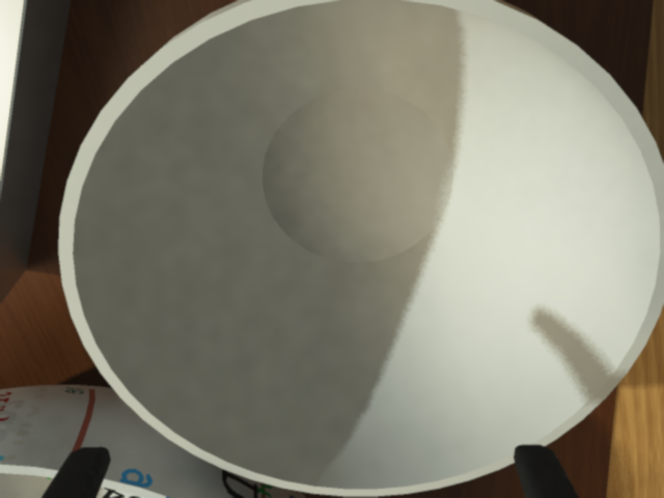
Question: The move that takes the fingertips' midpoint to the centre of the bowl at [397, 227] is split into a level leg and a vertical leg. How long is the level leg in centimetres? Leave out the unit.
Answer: 1.5

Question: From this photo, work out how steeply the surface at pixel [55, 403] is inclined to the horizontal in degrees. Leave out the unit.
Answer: 67

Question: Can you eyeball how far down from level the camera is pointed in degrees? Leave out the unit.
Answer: 59

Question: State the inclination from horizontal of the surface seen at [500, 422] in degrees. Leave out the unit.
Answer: 83

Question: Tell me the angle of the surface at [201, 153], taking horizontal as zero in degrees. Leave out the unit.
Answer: 45

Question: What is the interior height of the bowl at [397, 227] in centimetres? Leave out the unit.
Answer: 6.2

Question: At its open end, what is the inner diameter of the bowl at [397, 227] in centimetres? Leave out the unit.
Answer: 12.8

